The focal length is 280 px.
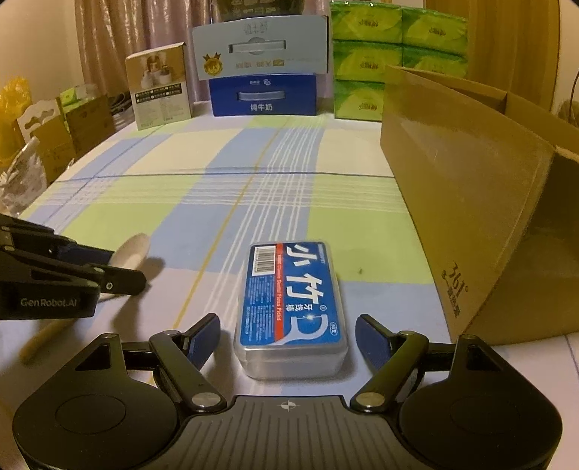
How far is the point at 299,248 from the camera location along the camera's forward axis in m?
0.155

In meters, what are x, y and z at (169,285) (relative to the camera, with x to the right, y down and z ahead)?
(-0.089, 0.037, 0.192)

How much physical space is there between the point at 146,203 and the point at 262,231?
0.505 ft

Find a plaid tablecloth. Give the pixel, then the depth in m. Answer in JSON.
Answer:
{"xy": [273, 188], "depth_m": 0.303}

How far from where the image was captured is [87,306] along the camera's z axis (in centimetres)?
11.7

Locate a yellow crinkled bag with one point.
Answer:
(6, 112)

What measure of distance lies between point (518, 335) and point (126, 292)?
10.57 inches

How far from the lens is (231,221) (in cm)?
25.5

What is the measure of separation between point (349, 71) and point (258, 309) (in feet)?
1.590

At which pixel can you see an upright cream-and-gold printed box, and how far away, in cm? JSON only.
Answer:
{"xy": [161, 90], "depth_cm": 50.7}

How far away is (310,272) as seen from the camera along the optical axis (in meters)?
0.139

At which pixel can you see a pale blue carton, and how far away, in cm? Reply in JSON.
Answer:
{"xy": [260, 47], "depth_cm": 45.4}

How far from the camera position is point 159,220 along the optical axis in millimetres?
265

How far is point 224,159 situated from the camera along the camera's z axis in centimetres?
37.3

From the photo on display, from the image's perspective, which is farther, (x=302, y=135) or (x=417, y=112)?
(x=302, y=135)

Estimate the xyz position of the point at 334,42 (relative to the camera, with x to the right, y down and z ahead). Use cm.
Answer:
(8.1, -35.3, 41.8)

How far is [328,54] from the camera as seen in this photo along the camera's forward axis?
1.471 ft

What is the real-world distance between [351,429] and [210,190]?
0.967 ft

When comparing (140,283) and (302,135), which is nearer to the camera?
(140,283)

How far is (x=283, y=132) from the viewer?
0.450m

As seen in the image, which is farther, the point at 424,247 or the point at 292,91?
the point at 292,91
